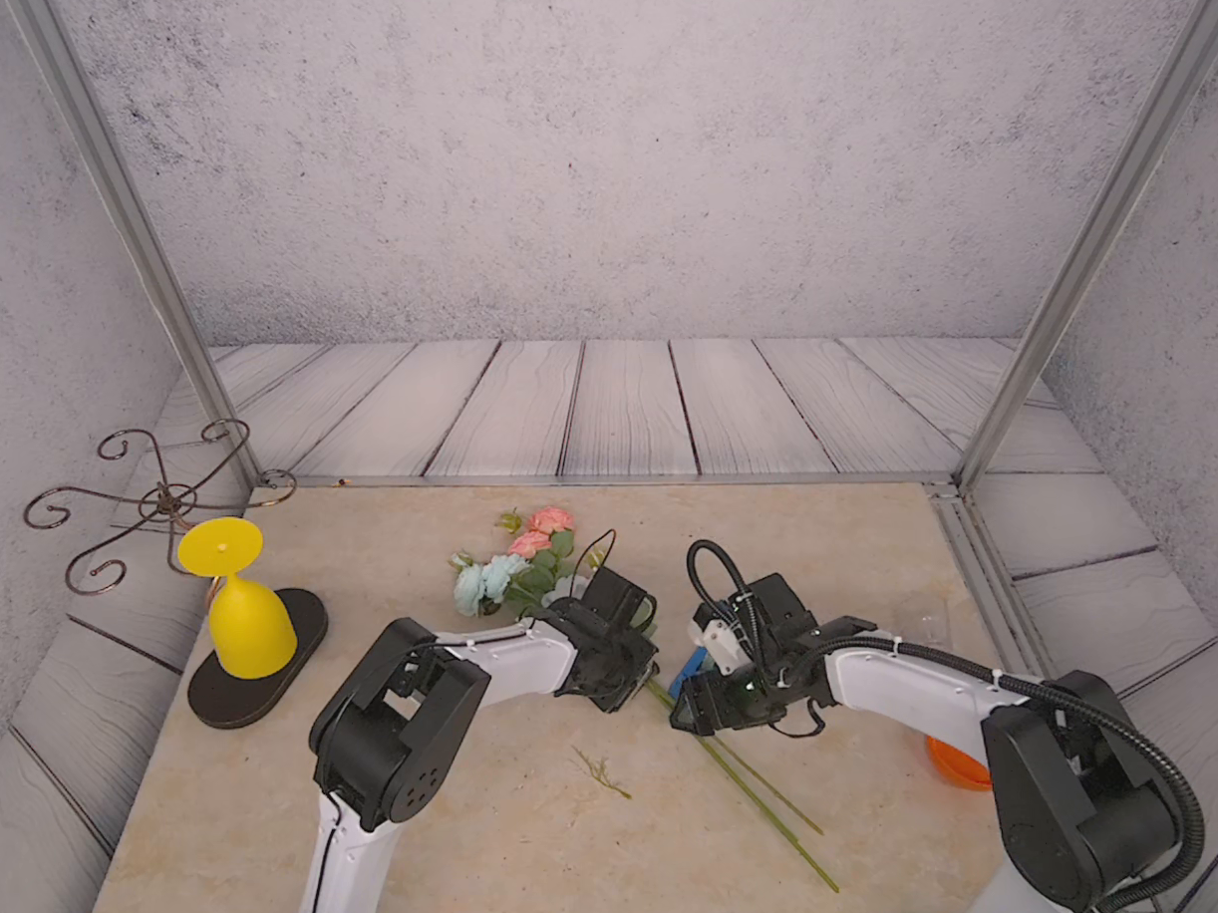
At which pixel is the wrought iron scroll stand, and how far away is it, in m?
(162, 500), 0.767 m
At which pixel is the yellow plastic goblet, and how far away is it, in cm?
(247, 626), 76.8 cm
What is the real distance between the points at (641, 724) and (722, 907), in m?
0.226
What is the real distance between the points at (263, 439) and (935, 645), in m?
1.041
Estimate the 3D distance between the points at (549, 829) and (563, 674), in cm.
25.8
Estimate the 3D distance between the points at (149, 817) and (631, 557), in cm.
70.7
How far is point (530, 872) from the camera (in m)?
0.845
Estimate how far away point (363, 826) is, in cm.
55.1
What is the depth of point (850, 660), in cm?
64.4
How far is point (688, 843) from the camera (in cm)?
86.0
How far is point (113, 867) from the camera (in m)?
0.848
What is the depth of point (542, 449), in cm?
123.3
